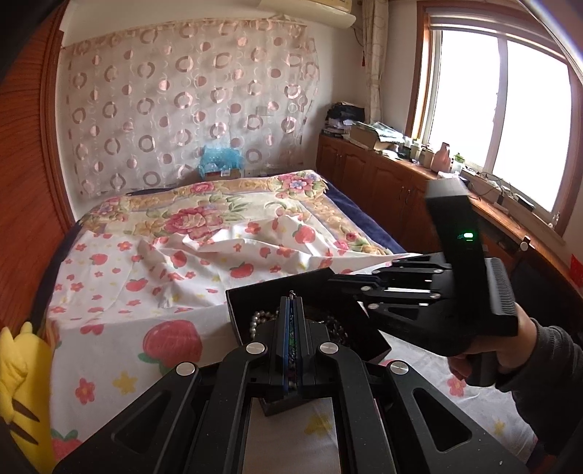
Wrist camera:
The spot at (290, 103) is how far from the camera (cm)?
166.9cm, roughly.
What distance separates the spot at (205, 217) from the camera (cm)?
96.1cm from the camera.
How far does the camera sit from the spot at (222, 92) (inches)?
That's 56.2in.
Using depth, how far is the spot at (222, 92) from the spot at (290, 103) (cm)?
About 59.6cm apart.
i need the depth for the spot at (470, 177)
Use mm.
It's 1114mm away.
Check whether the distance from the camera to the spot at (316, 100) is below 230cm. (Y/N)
Y
